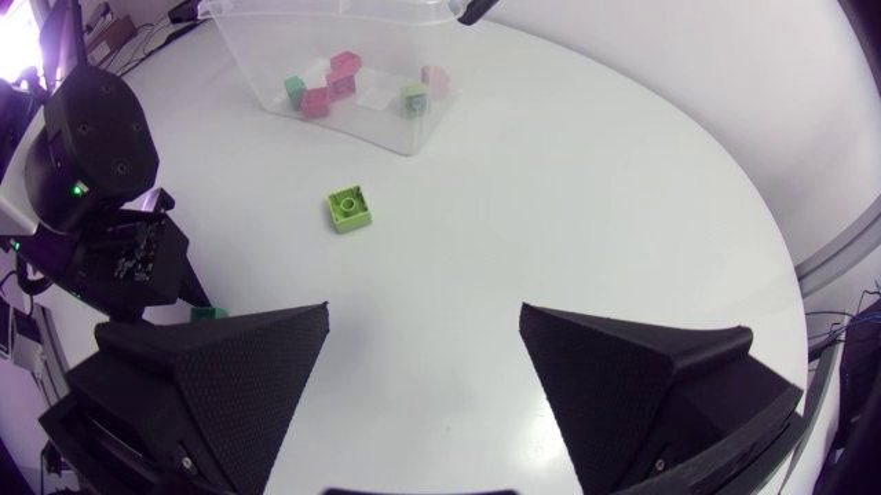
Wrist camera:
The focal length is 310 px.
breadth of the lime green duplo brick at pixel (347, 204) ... 0.031 m
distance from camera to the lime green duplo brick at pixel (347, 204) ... 0.271 m
